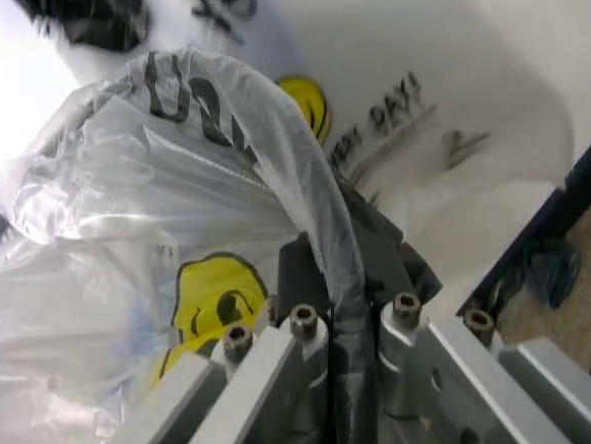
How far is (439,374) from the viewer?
7.8 cm

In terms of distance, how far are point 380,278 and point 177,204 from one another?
10.6cm

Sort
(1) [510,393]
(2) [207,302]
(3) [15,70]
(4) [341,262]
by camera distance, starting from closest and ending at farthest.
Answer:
1. (1) [510,393]
2. (4) [341,262]
3. (2) [207,302]
4. (3) [15,70]

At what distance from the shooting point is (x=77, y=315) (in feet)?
0.57

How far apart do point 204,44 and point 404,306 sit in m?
0.24

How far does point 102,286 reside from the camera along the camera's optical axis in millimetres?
173

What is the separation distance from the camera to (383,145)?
1.006 ft

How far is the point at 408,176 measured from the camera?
1.094 ft

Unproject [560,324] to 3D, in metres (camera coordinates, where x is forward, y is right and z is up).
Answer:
(0.391, 0.318, -0.092)

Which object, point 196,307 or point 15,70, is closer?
point 196,307

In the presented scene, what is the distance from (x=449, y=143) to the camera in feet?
0.93

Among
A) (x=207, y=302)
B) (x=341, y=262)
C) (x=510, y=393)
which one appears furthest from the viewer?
(x=207, y=302)

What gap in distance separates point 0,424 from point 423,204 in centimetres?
36.6

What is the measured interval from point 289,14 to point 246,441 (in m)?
0.21

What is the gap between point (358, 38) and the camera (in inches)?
8.96

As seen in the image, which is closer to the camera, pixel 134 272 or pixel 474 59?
pixel 134 272

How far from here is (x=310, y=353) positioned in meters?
0.09

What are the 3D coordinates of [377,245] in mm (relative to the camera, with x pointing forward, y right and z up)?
(117, 29, -6)

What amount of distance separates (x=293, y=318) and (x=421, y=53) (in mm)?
190

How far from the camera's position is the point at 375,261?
0.11 metres

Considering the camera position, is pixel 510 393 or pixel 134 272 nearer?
pixel 510 393

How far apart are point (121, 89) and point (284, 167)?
0.09m

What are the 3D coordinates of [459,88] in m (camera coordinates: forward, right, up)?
(0.237, 0.118, 0.072)
